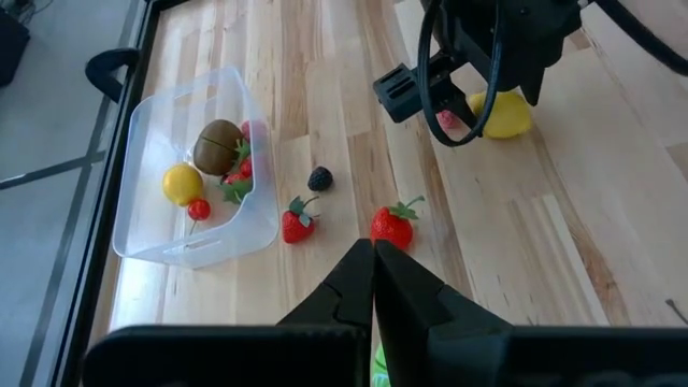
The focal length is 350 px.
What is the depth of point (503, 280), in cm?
27.5
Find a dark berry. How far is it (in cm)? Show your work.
Position in the image: (320, 177)
Endpoints: (316, 191), (327, 169)
Size in pixels = √((327 − 316)² + (191 − 169)²) = 25 px
Real size ≈ 2.6 cm
Distance from the camera = focal length × real size ÷ size in pixels = 350 × 2.6 ÷ 25 = 36.4 cm
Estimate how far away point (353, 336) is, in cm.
3.4
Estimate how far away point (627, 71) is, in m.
0.32
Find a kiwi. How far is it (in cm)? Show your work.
Position in the image: (217, 145)
Endpoints: (206, 173), (230, 121)
Size in pixels = √((230 − 206)² + (173 − 121)²) = 57 px
Real size ≈ 6.4 cm
Distance from the camera = focal length × real size ÷ size in pixels = 350 × 6.4 ÷ 57 = 39.3 cm
